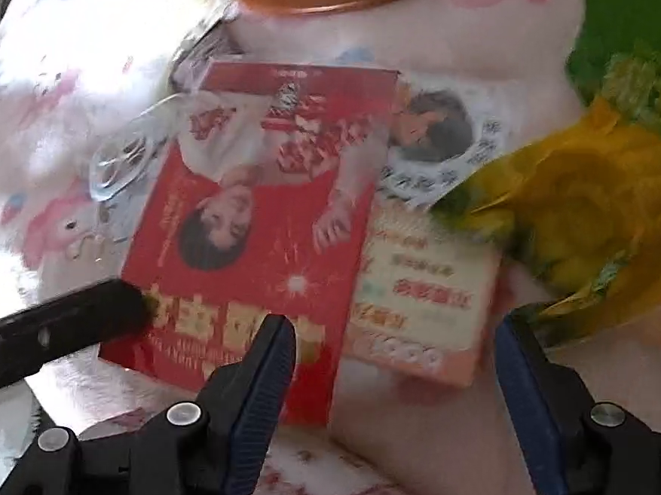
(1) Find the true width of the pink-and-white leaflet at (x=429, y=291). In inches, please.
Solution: 1.7 inches, roughly.
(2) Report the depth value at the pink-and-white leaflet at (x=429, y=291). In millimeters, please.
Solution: That's 140 millimeters.
